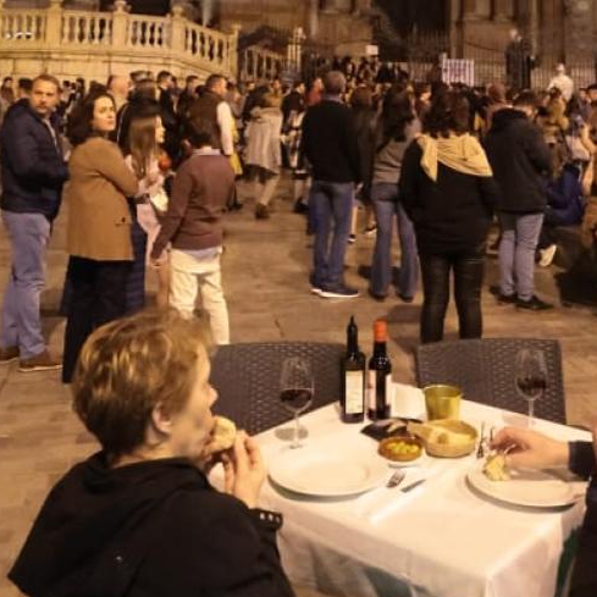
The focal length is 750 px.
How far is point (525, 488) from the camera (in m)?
1.76
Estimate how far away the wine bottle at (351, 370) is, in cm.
230.5
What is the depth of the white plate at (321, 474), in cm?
186.6
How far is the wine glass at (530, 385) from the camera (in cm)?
221.9
